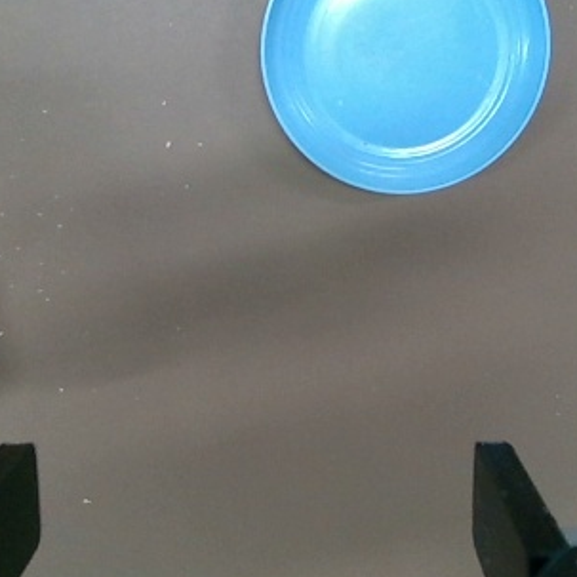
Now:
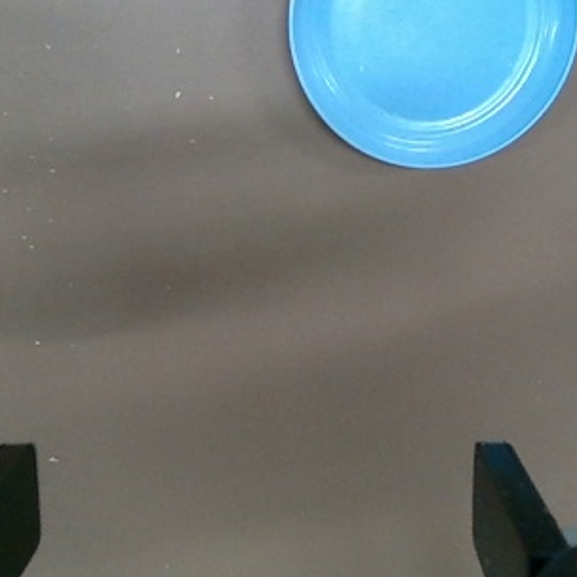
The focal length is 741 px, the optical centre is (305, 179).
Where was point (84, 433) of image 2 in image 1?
[113, 473]
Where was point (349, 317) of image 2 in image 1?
[356, 344]
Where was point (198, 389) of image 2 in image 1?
[217, 424]
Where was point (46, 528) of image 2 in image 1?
[87, 567]
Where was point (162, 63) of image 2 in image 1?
[151, 116]
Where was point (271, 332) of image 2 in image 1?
[281, 364]
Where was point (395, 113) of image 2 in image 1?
[377, 142]
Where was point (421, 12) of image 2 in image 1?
[392, 43]
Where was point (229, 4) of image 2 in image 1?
[208, 55]
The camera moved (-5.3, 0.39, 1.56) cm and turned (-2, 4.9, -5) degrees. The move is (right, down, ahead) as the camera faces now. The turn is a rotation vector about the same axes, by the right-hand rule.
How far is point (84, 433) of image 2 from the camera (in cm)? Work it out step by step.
Same point in image 1: (113, 473)
Lens distortion: small
Without the rotation = (113, 473) rotated by (2, -4.9, 5) degrees = (22, 430)
Disparity in x = 22 - 84 = -62 px
Pixels from centre = 22 - 305 = -283 px
Depth = (focal length × move right - pixels from centre × move ahead) / disparity = (741 × (-5.3) - (-283) × 1.56) / (-62) = (-3927.3 - (-441.48)) / (-62) = -3485.82 / (-62) = 56.2 cm
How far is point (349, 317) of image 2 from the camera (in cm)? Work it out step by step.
Same point in image 1: (356, 344)
Lens distortion: small
Without the rotation = (356, 344) rotated by (2, -4.9, 5) degrees = (279, 318)
Disparity in x = 279 - 349 = -70 px
Pixels from centre = 279 - 305 = -26 px
Depth = (focal length × move right - pixels from centre × move ahead) / disparity = (741 × (-5.3) - (-26) × 1.56) / (-70) = (-3927.3 - (-40.56)) / (-70) = -3886.74 / (-70) = 55.5 cm
